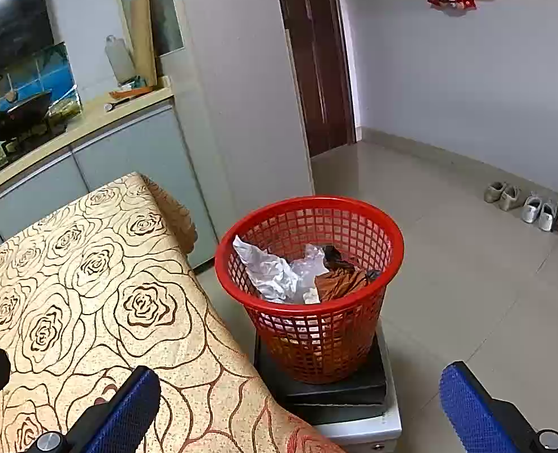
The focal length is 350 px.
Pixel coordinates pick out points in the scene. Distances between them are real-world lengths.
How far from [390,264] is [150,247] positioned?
11.45 inches

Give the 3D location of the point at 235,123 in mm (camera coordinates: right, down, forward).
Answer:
(-129, -306, 992)

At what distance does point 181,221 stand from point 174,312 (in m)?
0.539

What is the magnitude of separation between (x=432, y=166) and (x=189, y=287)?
6.308 feet

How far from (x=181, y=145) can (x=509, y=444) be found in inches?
49.41

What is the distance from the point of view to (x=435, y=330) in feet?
3.233

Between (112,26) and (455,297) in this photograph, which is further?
(112,26)

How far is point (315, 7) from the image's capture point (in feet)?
6.149

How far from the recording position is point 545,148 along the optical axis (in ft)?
4.335

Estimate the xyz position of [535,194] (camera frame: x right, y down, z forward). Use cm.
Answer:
(127.3, -20.7, 140.2)

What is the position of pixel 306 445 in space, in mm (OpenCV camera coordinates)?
(17, 149, 204)

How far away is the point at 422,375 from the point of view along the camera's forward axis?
86.3 cm

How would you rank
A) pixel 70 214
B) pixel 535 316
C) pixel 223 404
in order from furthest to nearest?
pixel 535 316 → pixel 70 214 → pixel 223 404

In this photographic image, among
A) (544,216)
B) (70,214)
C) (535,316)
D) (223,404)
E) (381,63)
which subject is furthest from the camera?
(381,63)

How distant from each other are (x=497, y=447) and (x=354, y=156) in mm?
2268

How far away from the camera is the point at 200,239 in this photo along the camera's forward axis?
4.554 ft

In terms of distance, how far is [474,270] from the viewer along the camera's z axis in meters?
1.164

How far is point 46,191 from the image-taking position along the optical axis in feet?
3.152

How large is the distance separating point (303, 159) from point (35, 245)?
0.878 metres

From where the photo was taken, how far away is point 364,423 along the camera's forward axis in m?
0.446

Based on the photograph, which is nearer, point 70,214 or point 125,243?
point 125,243

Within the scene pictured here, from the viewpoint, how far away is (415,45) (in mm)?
1713
